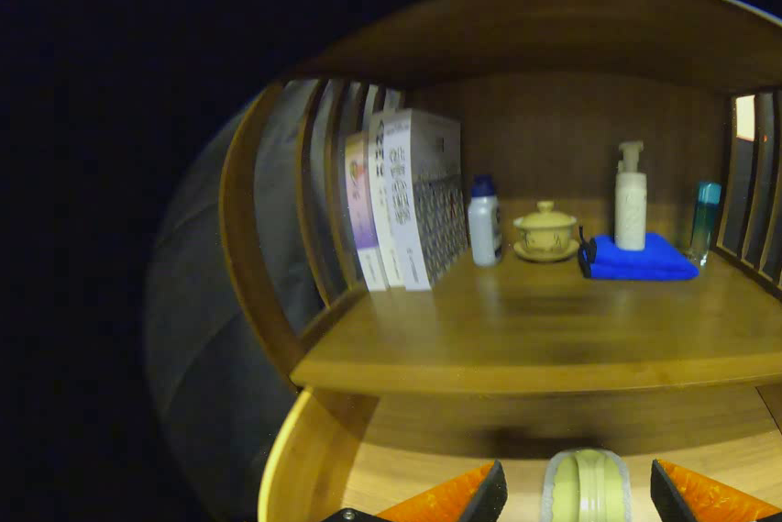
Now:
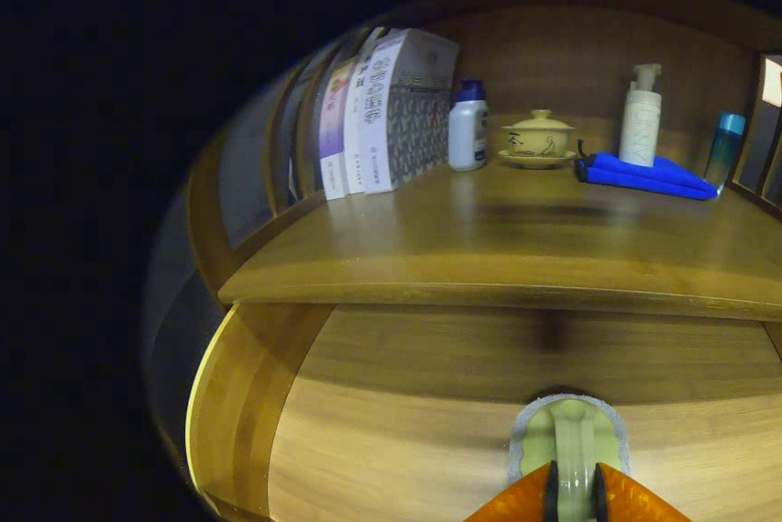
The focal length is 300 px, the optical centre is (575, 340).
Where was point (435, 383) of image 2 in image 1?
[485, 446]
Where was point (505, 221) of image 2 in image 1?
[527, 321]
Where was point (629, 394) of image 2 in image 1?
[635, 446]
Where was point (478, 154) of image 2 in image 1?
[497, 251]
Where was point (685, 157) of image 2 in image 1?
[672, 229]
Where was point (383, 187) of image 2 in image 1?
[422, 287]
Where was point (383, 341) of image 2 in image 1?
[436, 414]
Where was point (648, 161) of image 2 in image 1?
[640, 244]
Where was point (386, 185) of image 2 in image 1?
[425, 285]
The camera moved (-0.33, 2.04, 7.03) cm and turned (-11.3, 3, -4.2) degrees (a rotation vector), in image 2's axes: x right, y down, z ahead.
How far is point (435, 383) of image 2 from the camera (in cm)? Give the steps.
Same point in image 1: (485, 446)
Lens distortion: too large to triangulate
Estimated depth ≈ 20.3 cm
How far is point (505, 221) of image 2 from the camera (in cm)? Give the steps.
Same point in image 1: (527, 321)
Lens distortion: too large to triangulate
Estimated depth ≈ 16.5 cm
